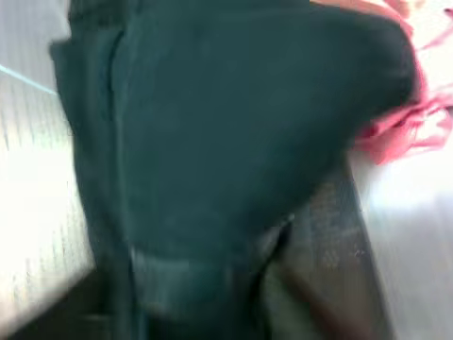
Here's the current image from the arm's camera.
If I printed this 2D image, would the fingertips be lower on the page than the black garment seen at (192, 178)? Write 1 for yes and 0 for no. 1
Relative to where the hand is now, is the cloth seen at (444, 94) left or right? right
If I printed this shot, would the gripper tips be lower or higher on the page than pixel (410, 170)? lower
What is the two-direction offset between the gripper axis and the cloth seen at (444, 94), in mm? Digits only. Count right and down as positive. 114, -45
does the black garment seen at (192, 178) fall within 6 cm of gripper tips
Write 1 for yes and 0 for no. 1
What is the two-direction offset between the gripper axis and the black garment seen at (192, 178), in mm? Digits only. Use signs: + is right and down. 2, -30
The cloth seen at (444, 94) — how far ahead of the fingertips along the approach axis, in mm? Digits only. 64
